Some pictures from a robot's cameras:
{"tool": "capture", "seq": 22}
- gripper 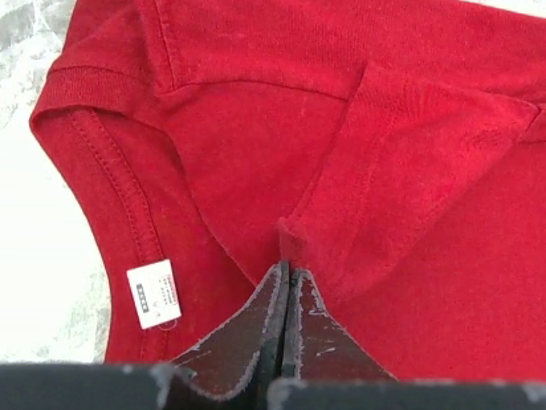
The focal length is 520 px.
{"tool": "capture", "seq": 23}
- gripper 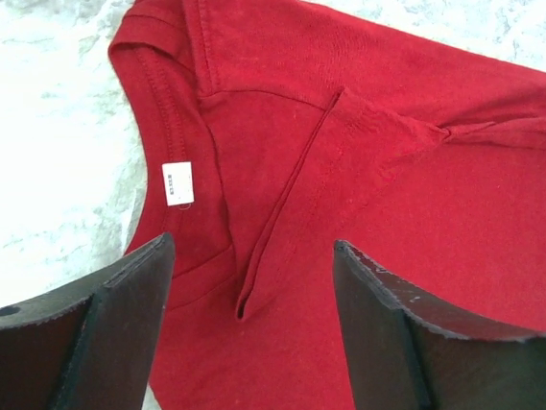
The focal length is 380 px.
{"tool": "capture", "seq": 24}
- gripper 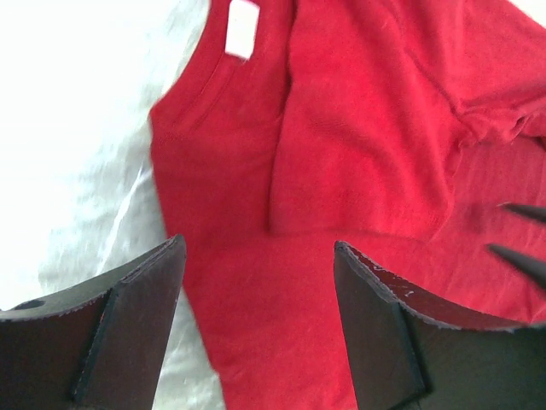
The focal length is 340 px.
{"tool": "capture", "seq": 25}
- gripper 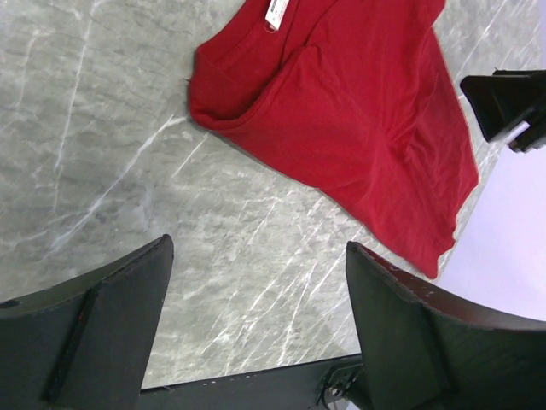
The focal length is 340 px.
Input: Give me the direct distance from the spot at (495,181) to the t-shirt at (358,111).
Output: around 63.3 centimetres
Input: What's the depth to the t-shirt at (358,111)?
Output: around 31.9 centimetres
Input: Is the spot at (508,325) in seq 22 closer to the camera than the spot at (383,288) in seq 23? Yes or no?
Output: no
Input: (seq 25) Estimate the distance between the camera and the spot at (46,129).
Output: around 17.9 centimetres
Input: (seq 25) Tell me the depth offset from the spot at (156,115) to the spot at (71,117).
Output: around -3.1 centimetres
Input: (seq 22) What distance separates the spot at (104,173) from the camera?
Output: around 23.0 centimetres
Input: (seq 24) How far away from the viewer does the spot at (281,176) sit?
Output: around 22.3 centimetres
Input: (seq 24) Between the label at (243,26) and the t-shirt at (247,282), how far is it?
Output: around 16.1 centimetres
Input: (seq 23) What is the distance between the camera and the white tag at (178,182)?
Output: around 23.4 centimetres
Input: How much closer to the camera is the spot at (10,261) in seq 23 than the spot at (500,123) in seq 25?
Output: 12.1 centimetres
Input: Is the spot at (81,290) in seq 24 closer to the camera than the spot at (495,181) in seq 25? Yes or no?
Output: yes
